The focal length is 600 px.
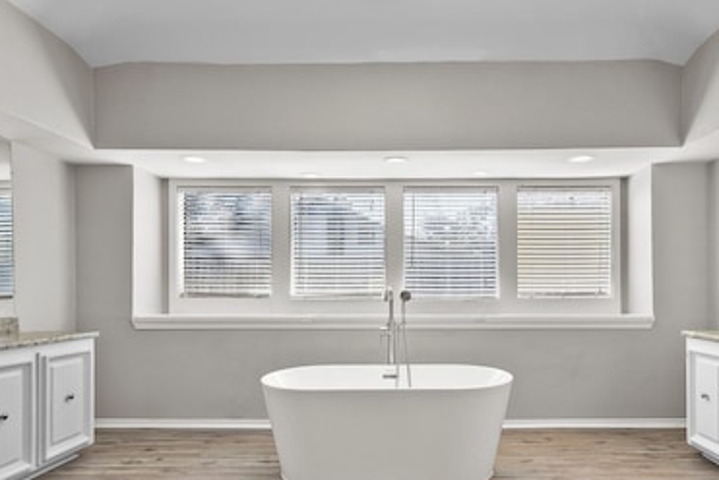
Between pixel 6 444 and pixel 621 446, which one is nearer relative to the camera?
pixel 6 444

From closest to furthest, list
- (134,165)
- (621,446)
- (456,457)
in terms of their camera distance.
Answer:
(456,457), (621,446), (134,165)

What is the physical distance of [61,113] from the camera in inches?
153

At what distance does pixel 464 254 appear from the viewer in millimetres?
4958

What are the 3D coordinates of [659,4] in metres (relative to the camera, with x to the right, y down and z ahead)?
(1.77, -1.38, 3.44)

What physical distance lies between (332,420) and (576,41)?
2775 millimetres

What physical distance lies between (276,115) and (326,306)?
169cm

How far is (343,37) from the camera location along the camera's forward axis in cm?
387

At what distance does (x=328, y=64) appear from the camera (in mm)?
4090

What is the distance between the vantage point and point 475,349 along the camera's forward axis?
446 cm

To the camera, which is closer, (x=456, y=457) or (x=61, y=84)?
(x=456, y=457)

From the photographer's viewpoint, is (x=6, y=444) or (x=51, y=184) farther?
(x=51, y=184)

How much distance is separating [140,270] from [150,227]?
0.39 meters

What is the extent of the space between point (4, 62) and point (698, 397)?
14.4ft

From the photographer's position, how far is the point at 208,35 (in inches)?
156

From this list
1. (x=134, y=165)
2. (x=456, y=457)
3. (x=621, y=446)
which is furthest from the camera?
(x=134, y=165)

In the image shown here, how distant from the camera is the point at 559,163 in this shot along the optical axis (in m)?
4.39

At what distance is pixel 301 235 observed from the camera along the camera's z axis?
16.7 feet

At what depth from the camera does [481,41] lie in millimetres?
3826

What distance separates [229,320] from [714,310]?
359 centimetres

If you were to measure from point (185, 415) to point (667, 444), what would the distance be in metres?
3.49

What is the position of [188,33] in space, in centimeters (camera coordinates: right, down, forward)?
(-106, -129, 395)

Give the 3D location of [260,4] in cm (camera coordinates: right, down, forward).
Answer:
(-57, -140, 371)
